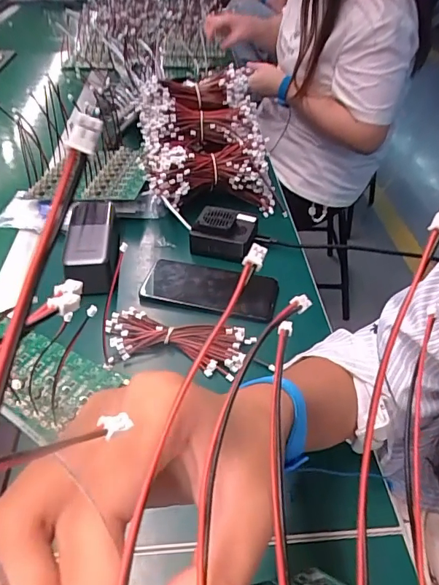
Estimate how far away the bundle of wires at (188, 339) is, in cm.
47.6
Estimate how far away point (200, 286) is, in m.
0.532
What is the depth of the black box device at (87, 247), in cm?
56.8
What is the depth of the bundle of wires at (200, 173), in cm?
66.7
